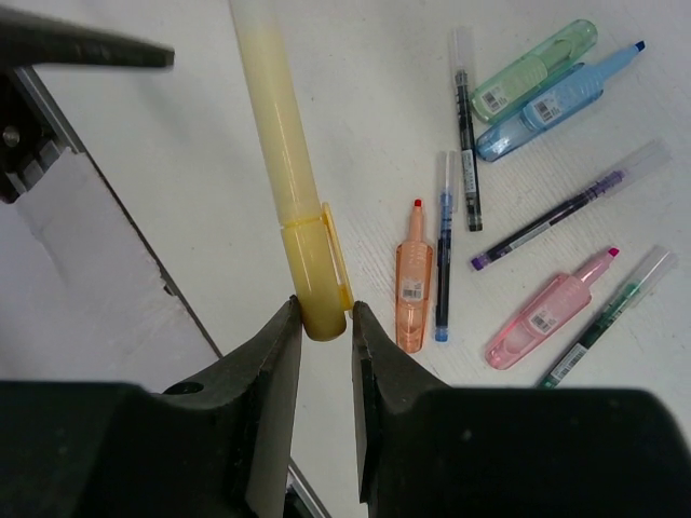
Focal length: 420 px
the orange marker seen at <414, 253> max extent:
115 mm
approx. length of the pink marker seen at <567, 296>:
116 mm
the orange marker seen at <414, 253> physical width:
25 mm
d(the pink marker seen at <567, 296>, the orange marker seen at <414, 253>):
109 mm
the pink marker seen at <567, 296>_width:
26 mm
